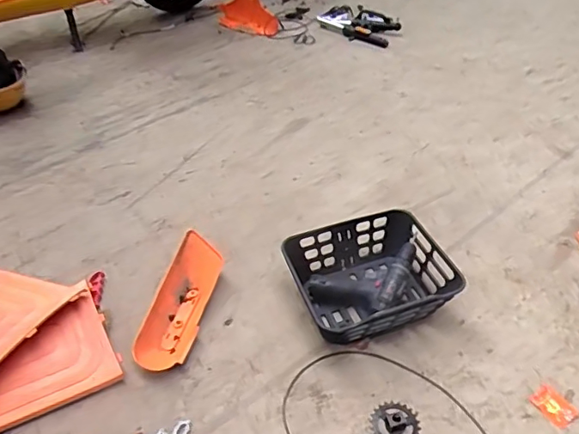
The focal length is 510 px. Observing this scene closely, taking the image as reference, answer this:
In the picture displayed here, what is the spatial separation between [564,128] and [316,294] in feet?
3.475

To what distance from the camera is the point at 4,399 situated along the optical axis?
942 millimetres

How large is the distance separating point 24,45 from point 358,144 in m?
1.600

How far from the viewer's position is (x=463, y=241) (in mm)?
1239

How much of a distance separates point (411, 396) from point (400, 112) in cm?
99.8

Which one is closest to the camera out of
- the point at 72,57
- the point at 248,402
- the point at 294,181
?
the point at 248,402

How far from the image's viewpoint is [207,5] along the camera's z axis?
2400mm

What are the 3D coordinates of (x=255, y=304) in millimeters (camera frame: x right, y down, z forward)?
(-74, 191, 1101)

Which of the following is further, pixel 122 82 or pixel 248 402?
pixel 122 82

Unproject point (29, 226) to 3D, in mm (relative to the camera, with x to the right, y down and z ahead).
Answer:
(-666, 24, 1304)

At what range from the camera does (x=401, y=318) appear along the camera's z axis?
0.983 meters

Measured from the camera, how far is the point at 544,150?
1.514 metres

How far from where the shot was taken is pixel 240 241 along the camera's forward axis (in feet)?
4.068

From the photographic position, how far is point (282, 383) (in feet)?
3.159

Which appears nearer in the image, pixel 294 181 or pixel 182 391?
pixel 182 391

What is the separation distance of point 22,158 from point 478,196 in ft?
4.374

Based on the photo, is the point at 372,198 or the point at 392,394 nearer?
the point at 392,394

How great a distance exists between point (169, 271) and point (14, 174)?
26.46 inches

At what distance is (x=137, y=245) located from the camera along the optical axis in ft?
4.031

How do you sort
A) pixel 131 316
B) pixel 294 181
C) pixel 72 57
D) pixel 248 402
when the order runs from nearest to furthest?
1. pixel 248 402
2. pixel 131 316
3. pixel 294 181
4. pixel 72 57

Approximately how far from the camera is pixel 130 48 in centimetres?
204.7

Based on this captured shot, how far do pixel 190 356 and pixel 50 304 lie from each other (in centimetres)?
29.8

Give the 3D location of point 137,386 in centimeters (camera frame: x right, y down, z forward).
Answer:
(-28.8, 32.2, 96.3)
